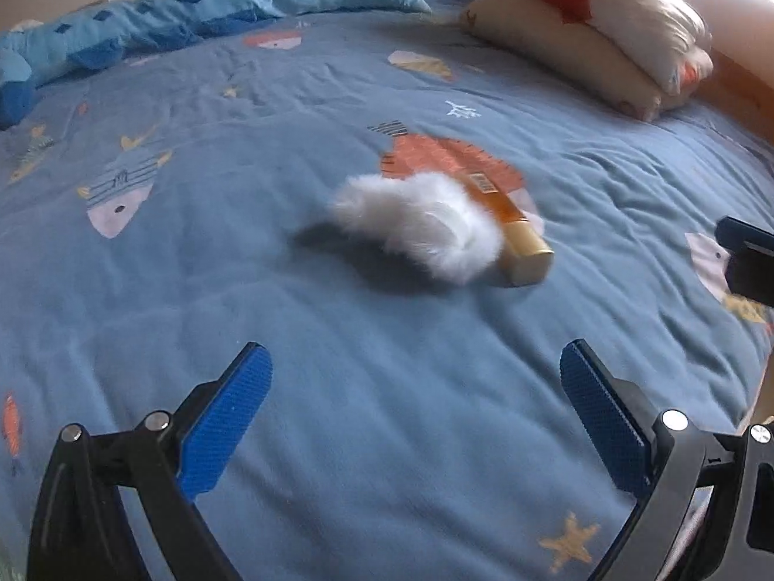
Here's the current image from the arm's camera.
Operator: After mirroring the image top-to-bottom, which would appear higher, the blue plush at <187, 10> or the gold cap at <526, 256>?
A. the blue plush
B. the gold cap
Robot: B
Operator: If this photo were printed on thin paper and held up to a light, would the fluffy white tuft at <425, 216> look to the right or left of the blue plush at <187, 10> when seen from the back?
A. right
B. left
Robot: B
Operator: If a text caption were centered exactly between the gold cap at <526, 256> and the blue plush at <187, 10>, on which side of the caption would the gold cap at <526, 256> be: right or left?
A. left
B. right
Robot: B
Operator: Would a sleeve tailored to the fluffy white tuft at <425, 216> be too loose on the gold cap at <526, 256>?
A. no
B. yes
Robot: B
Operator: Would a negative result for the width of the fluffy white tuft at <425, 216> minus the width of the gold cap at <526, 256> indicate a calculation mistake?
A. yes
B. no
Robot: A
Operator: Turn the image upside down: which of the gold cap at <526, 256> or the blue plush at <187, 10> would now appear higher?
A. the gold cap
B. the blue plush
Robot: A
